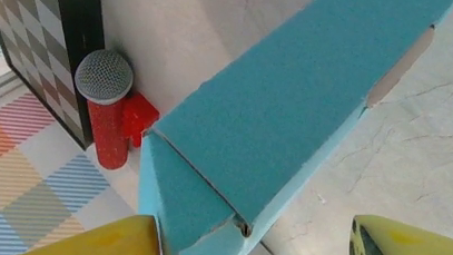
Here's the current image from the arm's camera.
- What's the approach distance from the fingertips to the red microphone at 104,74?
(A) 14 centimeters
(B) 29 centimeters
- B
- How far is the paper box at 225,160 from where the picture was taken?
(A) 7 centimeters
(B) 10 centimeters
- B
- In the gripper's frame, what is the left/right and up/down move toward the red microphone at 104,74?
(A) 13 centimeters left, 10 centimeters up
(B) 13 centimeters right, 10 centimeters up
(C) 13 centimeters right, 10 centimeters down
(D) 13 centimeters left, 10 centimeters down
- D
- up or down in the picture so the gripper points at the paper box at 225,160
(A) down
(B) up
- B
